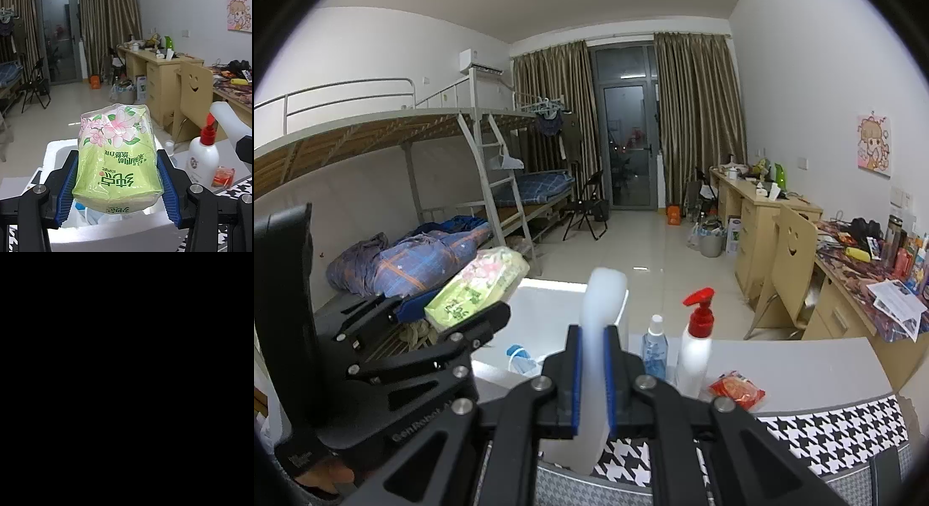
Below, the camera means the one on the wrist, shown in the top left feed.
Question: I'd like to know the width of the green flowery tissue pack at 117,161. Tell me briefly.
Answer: Something like 50 mm.

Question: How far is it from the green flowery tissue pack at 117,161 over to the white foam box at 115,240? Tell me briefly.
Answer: Around 99 mm.

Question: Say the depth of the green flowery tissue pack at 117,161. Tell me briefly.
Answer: The camera is 109 mm from the green flowery tissue pack at 117,161.

